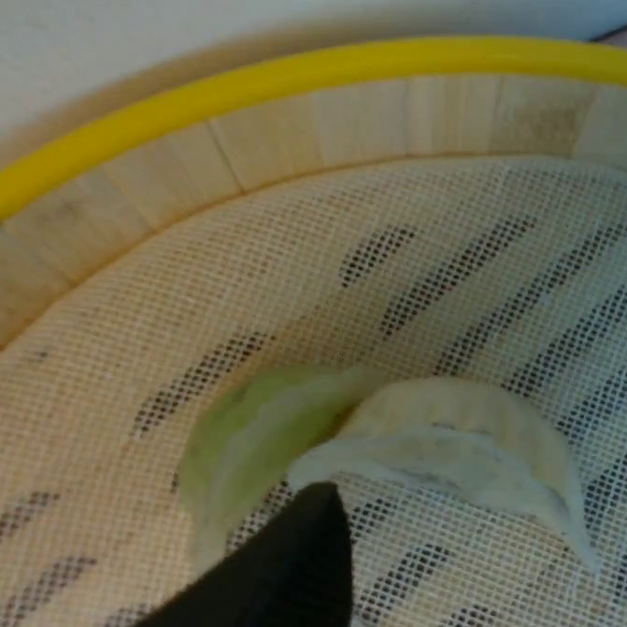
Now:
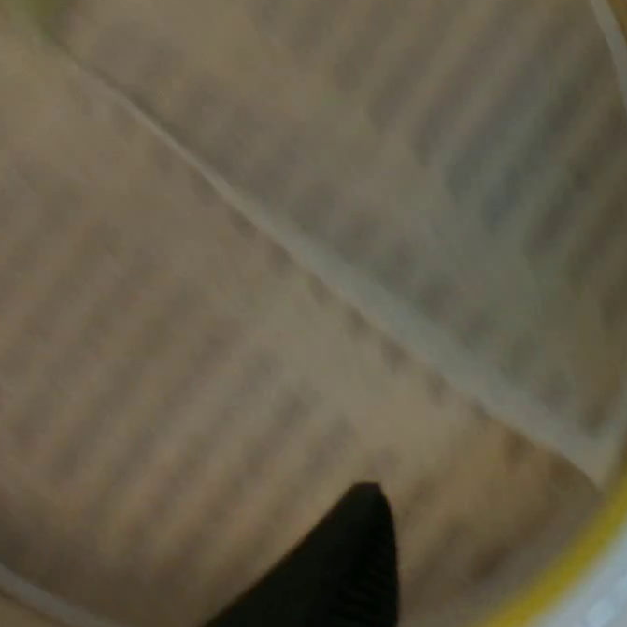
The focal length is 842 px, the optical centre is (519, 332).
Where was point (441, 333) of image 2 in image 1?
out of view
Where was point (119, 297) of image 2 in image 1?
out of view
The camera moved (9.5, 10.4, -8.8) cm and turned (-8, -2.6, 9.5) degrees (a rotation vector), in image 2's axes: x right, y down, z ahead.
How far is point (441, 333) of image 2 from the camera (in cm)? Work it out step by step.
In image 1: out of view, so can't triangulate
Depth by eye ~ 23.8 cm
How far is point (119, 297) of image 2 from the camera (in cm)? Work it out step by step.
In image 1: out of view, so can't triangulate
Depth by eye ~ 23.2 cm
